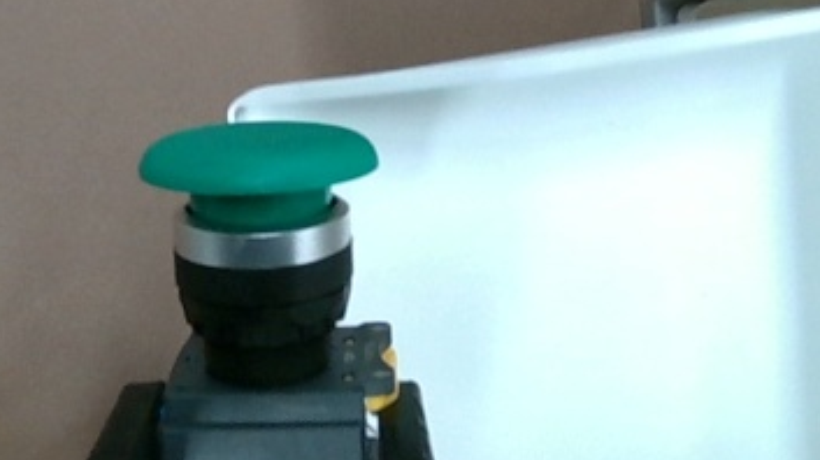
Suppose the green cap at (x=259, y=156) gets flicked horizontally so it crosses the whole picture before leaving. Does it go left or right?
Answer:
Right.
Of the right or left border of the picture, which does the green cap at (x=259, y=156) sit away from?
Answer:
Right.
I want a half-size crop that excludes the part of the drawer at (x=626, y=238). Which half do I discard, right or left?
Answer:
Right.
